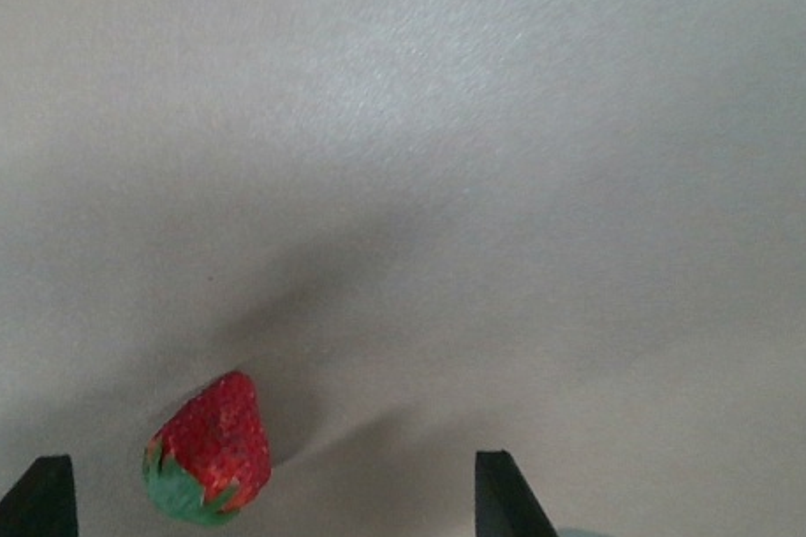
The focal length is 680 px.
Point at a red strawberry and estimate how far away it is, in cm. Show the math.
Pixel: (208, 456)
Endpoints: (161, 509), (258, 412)
Apparent size = √((258 - 161)² + (509 - 412)²) = 137 px
Physical size ≈ 3.4 cm
Depth = focal length × physical size / apparent size = 680 × 3.4 / 137 = 16.9 cm
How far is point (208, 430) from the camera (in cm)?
17.3
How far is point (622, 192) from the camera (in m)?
0.190
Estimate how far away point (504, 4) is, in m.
0.184
